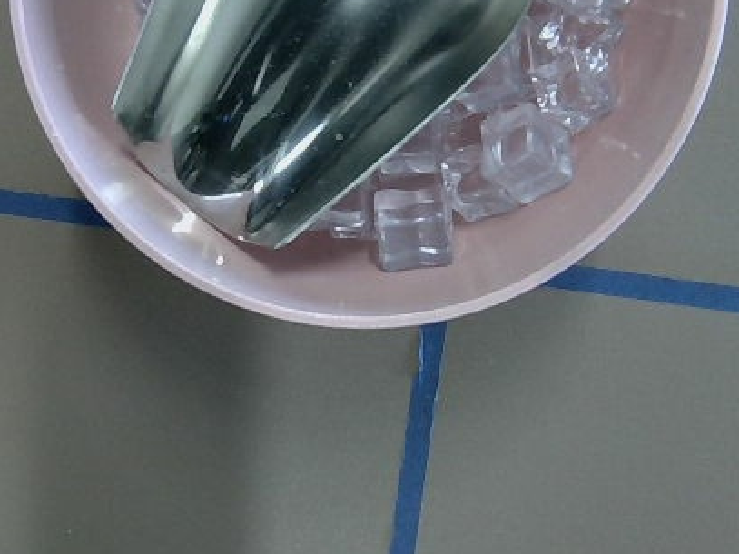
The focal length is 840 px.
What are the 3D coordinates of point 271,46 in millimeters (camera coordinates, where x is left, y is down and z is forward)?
(29, -70, 248)

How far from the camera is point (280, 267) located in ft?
0.891

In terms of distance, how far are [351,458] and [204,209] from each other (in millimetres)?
124

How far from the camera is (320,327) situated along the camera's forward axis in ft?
1.084

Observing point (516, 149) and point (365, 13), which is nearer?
point (365, 13)

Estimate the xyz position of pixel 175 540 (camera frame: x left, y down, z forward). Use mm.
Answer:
(77, 105, 334)

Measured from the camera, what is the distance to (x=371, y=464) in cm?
33.5

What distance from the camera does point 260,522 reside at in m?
0.335

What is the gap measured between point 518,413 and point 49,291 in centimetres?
19.0

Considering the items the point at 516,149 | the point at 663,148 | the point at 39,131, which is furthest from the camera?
the point at 39,131

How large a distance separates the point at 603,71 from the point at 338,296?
115mm

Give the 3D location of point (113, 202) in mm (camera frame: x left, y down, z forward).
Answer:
(73, -21, 234)

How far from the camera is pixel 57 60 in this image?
0.241m

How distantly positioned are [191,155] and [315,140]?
40 mm

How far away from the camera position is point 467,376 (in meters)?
0.334

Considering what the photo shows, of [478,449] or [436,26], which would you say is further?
[478,449]

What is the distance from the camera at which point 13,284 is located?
0.323m

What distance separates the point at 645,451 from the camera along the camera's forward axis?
1.115 ft

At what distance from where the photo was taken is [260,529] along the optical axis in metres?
0.335

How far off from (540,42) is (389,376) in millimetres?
137

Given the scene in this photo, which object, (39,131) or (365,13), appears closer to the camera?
(365,13)

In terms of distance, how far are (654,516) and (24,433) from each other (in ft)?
0.819

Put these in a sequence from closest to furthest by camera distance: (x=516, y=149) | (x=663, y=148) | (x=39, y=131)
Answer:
(x=663, y=148) → (x=516, y=149) → (x=39, y=131)
